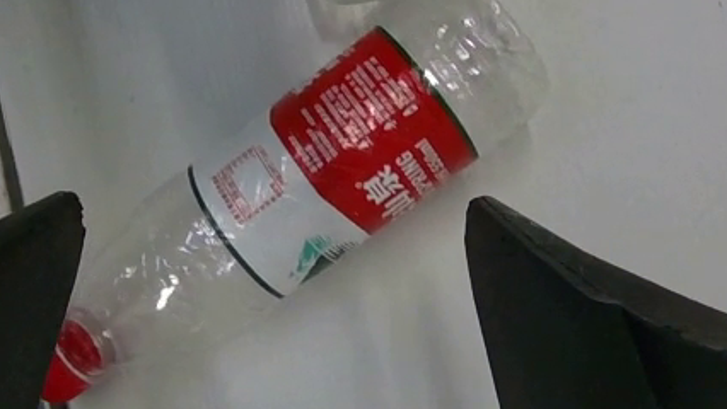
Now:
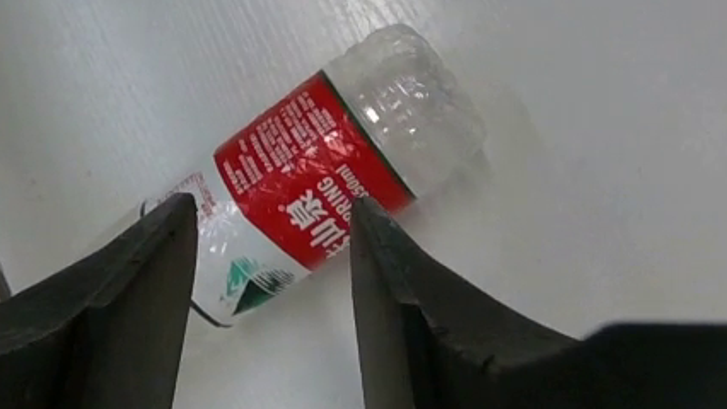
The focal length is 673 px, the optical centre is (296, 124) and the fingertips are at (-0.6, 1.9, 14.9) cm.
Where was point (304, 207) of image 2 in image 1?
[381, 182]
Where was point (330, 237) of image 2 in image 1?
[399, 207]
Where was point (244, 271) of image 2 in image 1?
[317, 248]
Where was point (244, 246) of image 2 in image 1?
[318, 224]
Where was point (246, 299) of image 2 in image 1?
[312, 271]
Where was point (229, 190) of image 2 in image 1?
[299, 167]
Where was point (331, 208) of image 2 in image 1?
[407, 182]
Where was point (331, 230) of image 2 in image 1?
[403, 201]
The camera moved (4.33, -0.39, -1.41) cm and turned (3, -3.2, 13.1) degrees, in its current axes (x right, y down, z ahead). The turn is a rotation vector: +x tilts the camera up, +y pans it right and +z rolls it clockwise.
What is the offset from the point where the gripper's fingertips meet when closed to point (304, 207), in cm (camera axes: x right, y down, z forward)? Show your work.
Same point in image 1: (381, 182)
Lens distortion: small
With the camera's turn undone = (381, 182) rotated by (-3, 3.2, -13.1) degrees = (435, 193)
Shift in x = 435 − 304 = 131 px
Pixels from centre = 435 − 296 = 139 px
Depth = (focal length × move right − pixels from centre × move ahead) ÷ shift = (673 × 4.33 − 139 × (-1.41)) ÷ 131 = (2914.09 − (-195.99)) ÷ 131 = 3110.08 ÷ 131 = 23.7 cm
Right of the camera = (x − centre x) × depth ÷ focal length = (304 − 296) × 23.7 ÷ 673 = 0.3 cm
Down from the camera = (y − centre y) × depth ÷ focal length = (207 − 124) × 23.7 ÷ 673 = 2.9 cm
From the fingertips = (right, down, depth) − fingertips = (0.3, 2.9, 23.7) − (-0.6, 1.9, 14.9) = (0.9, 1.0, 8.8) cm
Between the fingers? no
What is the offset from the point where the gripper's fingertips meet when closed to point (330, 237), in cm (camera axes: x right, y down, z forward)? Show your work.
Same point in image 1: (399, 207)
Lens distortion: small
With the camera's turn undone = (399, 207) rotated by (-3, 3.2, -13.1) degrees = (459, 213)
Shift in x = 459 − 330 = 129 px
Pixels from centre = 459 − 296 = 163 px
Depth = (focal length × move right − pixels from centre × move ahead) ÷ shift = (673 × 4.33 − 163 × (-1.41)) ÷ 129 = (2914.09 − (-229.83)) ÷ 129 = 3143.92 ÷ 129 = 24.4 cm
Right of the camera = (x − centre x) × depth ÷ focal length = (330 − 296) × 24.4 ÷ 673 = 1.2 cm
Down from the camera = (y − centre y) × depth ÷ focal length = (237 − 124) × 24.4 ÷ 673 = 4.1 cm
From the fingertips = (right, down, depth) − fingertips = (1.2, 4.1, 24.4) − (-0.6, 1.9, 14.9) = (1.8, 2.2, 9.5) cm
Between the fingers? no
